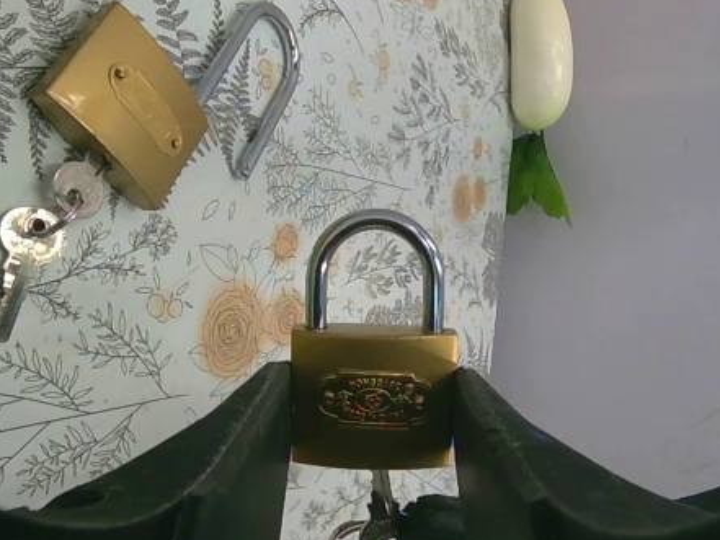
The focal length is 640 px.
Query: I want to know how far the spot at <252, 441> is from the camera. Report lengths in centimetres. Tell me briefly.
Result: About 9.9 centimetres from the camera.
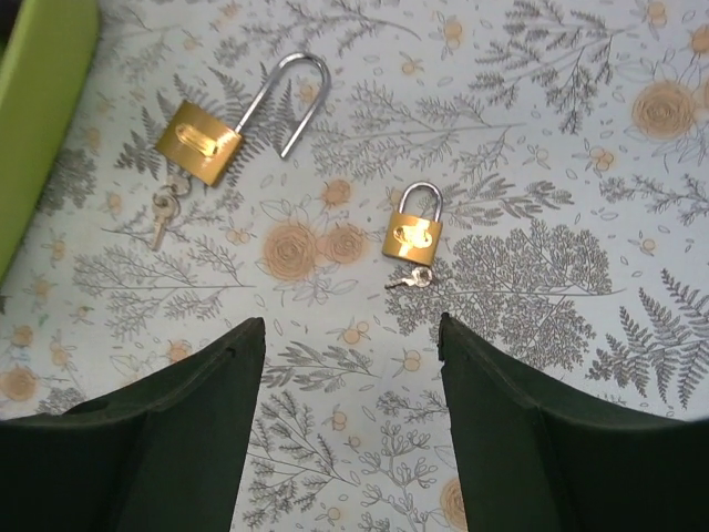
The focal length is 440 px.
Query: I want to know how far the spot at <144, 160> is from the camera. Report lengths in centimetres. Tell me briefly.
Result: About 34.7 centimetres from the camera.
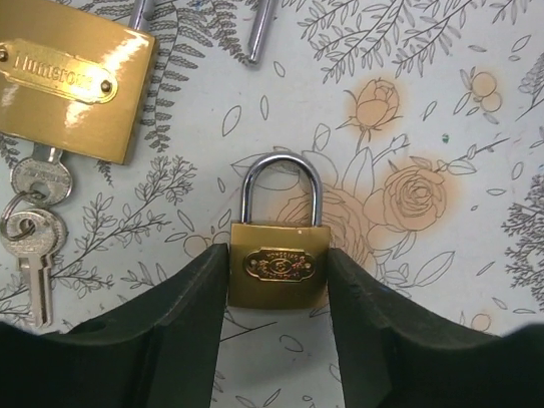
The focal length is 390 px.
Query: I want to know how far the spot at <180, 83> is from the camera. Report lengths in centimetres. Tell me briefly.
Result: About 14.5 centimetres from the camera.
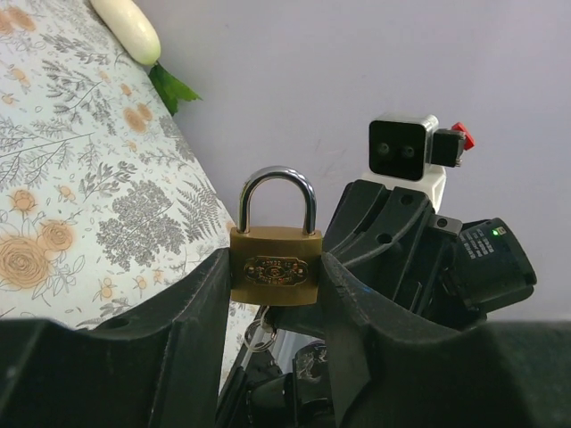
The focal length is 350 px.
Query: I want to know how far the spot at <201, 91> is from the camera. Report lengths in centimetres. Tell me briefly.
Result: About 60.7 centimetres from the camera.
